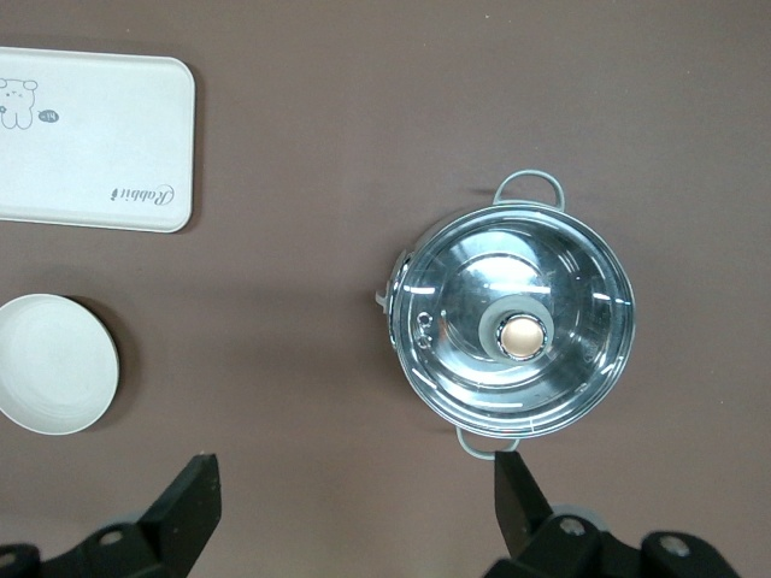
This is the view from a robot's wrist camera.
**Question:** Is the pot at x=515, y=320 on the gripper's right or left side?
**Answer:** right

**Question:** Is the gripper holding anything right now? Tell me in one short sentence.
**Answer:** No, its dark jaws are open with nothing held between them.

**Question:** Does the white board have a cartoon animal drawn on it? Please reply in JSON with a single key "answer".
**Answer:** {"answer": "yes"}

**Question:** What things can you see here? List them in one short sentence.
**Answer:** I can see a shiny lidded pot, a round white dish, a white board with a cartoon on it, and the black gripper jaws.

